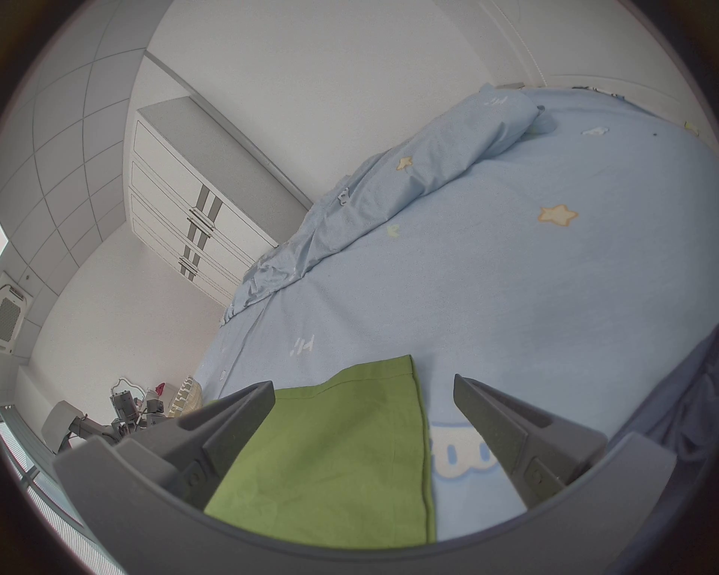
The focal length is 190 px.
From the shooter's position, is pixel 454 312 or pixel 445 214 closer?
pixel 454 312

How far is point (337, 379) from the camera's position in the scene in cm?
16.4

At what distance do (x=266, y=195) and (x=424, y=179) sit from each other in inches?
51.30

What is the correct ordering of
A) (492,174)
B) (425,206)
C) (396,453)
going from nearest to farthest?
(396,453), (492,174), (425,206)

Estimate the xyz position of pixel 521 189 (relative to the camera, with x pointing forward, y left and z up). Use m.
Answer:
(0.162, -0.183, 0.111)

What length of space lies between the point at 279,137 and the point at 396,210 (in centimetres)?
136.6

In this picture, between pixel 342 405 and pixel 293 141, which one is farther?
pixel 293 141

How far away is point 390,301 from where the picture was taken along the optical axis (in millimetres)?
205

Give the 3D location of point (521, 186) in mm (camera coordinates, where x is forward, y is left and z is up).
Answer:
(165, -186, 117)

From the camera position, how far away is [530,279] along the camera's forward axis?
0.113m

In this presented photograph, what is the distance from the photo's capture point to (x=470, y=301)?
0.140 metres

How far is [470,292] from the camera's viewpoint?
145mm

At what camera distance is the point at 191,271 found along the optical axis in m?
1.645

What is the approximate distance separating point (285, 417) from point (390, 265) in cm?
21.9

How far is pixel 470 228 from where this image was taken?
0.187m

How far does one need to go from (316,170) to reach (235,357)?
4.358 feet

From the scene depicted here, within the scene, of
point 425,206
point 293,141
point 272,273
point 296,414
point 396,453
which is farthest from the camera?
point 293,141

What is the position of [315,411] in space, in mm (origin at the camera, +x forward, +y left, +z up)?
(156, 39, -111)

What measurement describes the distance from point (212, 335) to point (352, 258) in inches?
97.13

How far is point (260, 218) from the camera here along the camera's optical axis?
1.142m

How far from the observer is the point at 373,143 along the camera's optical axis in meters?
1.066

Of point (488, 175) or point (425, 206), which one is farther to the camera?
point (425, 206)

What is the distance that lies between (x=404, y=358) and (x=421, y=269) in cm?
10.3
